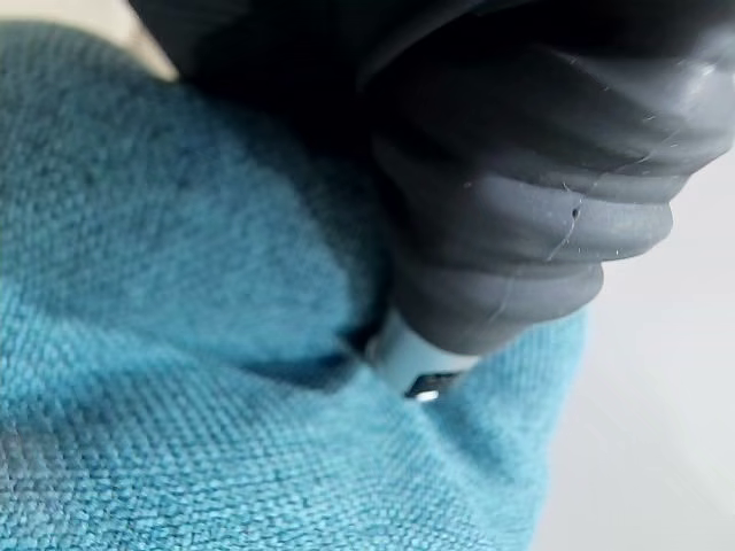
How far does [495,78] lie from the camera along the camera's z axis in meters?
0.06

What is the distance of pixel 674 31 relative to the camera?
5.1cm

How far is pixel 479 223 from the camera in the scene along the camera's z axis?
67 mm

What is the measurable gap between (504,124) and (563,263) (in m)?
0.03

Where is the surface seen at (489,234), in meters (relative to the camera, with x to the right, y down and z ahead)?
(0.021, -0.011, 0.067)

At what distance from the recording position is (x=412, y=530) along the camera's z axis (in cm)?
7.6

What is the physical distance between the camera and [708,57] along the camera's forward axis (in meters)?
0.05

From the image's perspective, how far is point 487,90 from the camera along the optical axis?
0.06 meters

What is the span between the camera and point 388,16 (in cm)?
6.8

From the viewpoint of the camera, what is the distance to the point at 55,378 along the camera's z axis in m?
0.06

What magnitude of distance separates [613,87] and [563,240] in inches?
0.98

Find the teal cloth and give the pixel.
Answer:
(173, 346)

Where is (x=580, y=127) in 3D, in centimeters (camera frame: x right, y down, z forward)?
(3.5, -2.8, 6.1)
